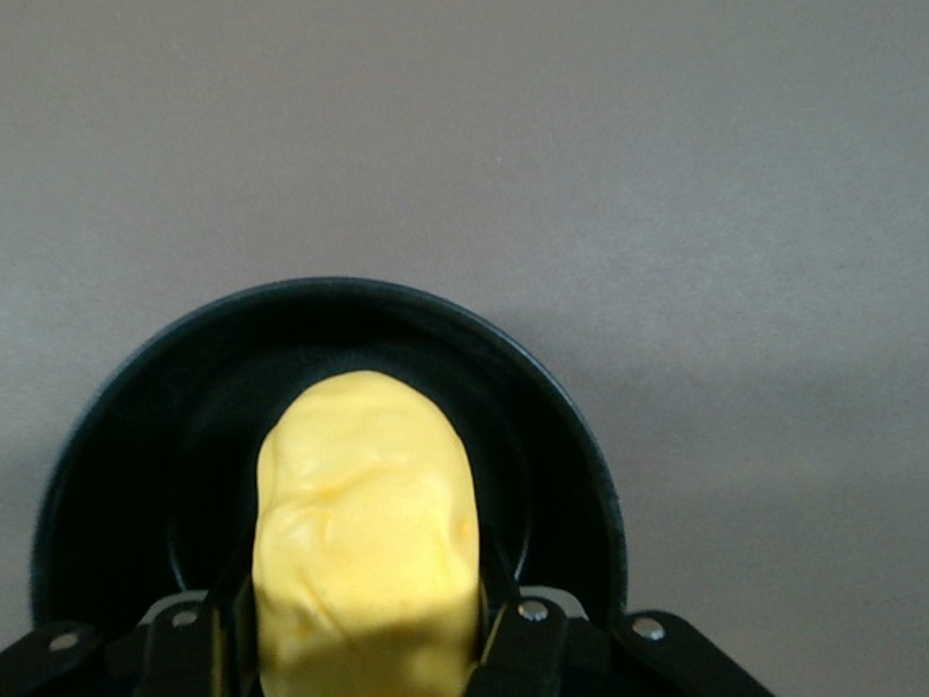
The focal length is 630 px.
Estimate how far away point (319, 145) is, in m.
0.272
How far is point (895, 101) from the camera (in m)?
0.280
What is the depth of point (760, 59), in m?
0.280
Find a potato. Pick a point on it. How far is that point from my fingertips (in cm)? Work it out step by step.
Where the fingertips would meet: at (371, 554), depth: about 16.4 cm
Potato: at (367, 514), depth: about 13.4 cm
Ahead = object depth - fingertip depth = 13.4 - 16.4 = -3.0 cm
Right of the fingertips: about 0.1 cm
Down from the fingertips: about -2.0 cm
Total distance = sqrt(ahead^2 + right^2 + down^2) = sqrt((-3.0)^2 + 0.1^2 + (-2.0)^2) = 3.6 cm
